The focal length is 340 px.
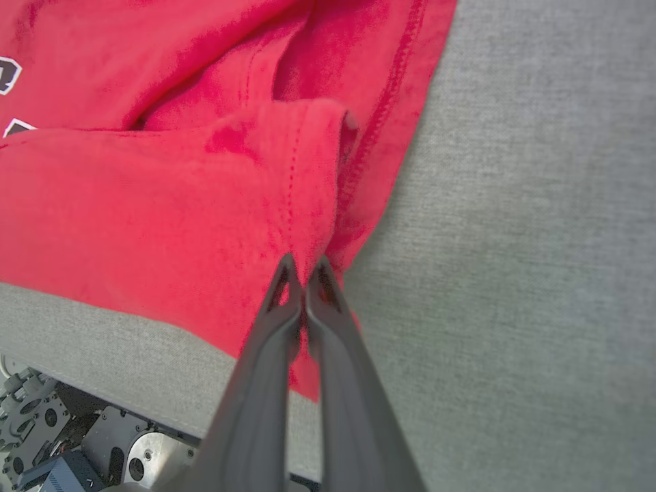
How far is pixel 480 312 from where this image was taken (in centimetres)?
12.6

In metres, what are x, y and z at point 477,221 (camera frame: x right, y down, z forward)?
(0.054, -0.009, 0.125)

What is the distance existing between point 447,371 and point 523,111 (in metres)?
0.098

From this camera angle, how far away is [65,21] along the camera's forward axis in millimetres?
167

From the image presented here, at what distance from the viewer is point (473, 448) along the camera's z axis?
12.9 cm

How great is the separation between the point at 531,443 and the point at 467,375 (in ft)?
0.106

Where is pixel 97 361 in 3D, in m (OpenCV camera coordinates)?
(-0.127, 0.064, 0.173)

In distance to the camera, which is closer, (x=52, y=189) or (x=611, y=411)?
(x=611, y=411)

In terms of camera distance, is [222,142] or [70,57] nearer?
[222,142]

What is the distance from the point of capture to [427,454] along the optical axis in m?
0.132

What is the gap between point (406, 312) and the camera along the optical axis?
0.431 feet

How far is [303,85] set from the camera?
0.458 ft

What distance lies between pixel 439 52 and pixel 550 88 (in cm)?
4.0

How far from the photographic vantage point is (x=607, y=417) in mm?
119

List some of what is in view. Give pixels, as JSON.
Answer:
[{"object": "red hem", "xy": [313, 205]}]

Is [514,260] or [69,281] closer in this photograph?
[514,260]

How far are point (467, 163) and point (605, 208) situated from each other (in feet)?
0.152

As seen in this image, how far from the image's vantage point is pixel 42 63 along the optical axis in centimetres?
17.4
